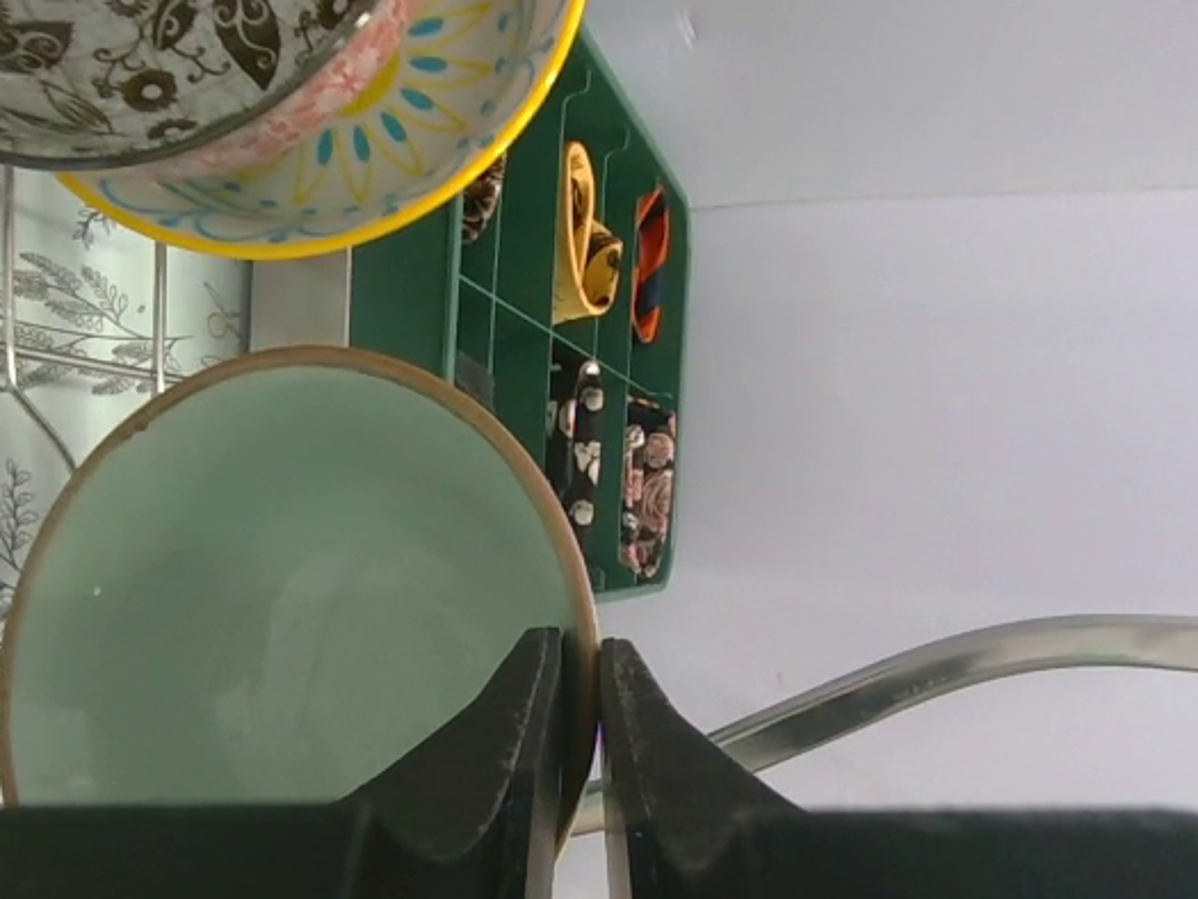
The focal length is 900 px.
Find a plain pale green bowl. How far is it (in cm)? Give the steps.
Pixel: (293, 564)
Opposite edges: (24, 578), (585, 571)
Size in the image = √((585 - 24)² + (578 - 571)²) = 561 px
True size ≈ 10.8 cm
Depth = focal length · true size / size in the image = 900 · 10.8 / 561 = 17.3 cm
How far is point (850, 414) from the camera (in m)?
0.56
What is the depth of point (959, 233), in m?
0.54
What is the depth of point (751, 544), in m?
0.57
